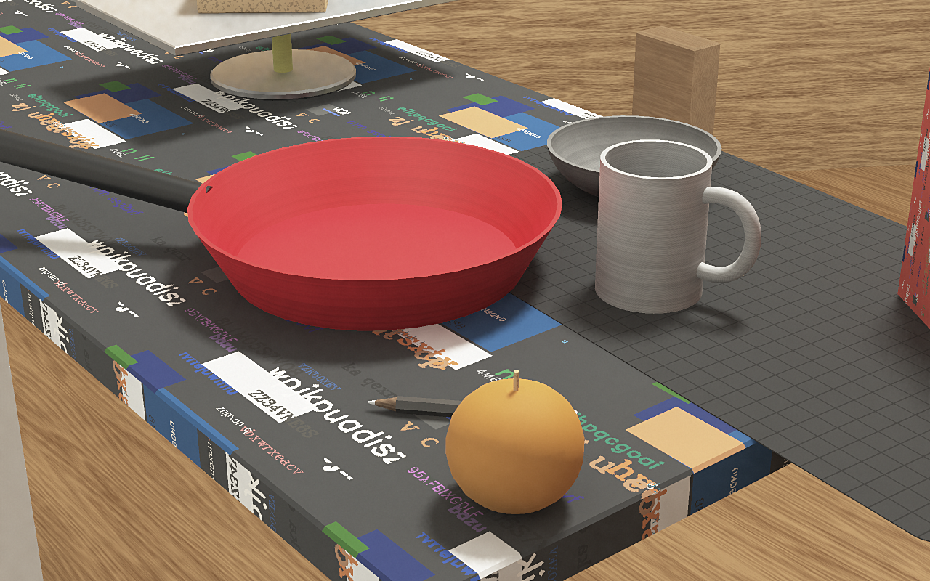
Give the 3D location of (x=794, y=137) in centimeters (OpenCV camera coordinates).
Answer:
(78.4, -36.4, 350.1)

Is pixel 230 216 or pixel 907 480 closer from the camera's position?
pixel 907 480

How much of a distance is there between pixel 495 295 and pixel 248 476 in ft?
0.724

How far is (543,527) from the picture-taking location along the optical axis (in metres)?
0.701

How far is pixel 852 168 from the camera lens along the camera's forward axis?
3553mm

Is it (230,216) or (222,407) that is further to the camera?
(230,216)

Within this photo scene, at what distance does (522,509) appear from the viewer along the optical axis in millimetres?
692

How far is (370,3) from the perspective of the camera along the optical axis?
125.9cm

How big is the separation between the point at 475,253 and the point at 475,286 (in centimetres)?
9.9

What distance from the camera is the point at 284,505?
727mm

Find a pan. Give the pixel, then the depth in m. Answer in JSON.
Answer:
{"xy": [346, 224], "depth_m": 1.017}

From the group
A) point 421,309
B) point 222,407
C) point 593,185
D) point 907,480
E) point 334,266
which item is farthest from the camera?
point 593,185

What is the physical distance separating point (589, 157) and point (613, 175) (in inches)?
9.31

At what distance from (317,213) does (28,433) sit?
1.584 metres

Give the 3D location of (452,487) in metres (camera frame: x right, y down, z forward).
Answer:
(-0.006, 0.098, 0.731)

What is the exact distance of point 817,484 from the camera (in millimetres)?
2319

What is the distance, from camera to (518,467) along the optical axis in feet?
2.218

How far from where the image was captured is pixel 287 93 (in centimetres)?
126.7
